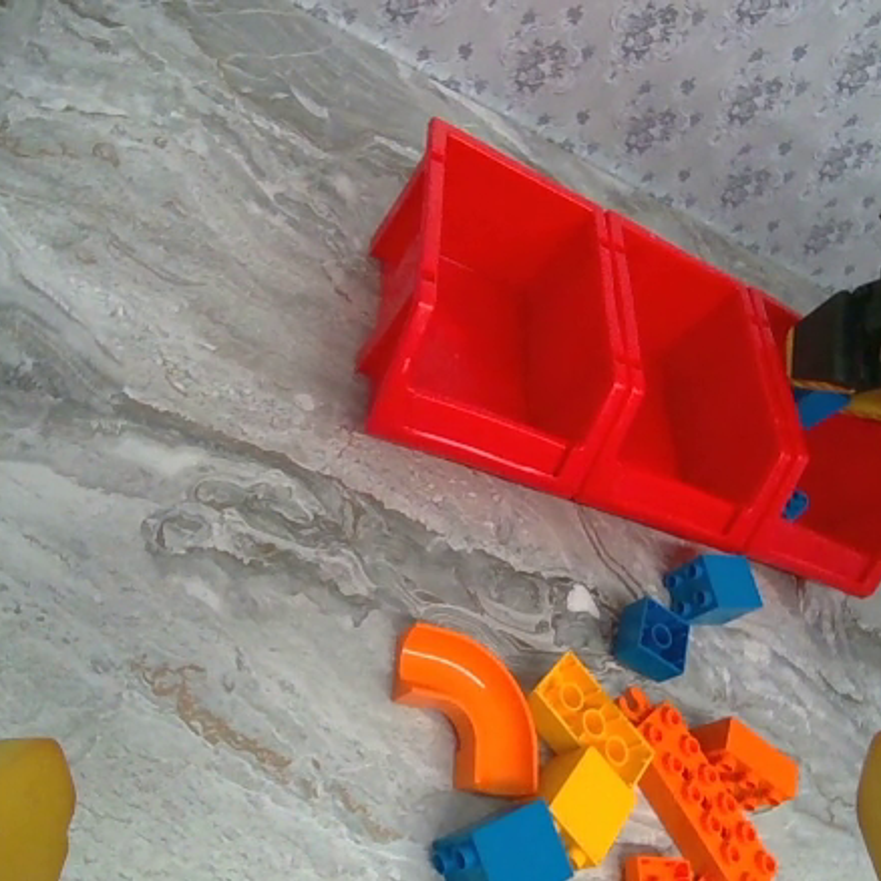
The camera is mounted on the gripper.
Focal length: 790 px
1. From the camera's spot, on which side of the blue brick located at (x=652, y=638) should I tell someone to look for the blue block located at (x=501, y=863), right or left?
Left
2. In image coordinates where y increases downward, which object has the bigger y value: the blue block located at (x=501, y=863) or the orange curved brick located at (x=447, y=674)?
The blue block
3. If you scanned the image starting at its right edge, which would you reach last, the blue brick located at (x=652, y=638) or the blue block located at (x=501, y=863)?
The blue block
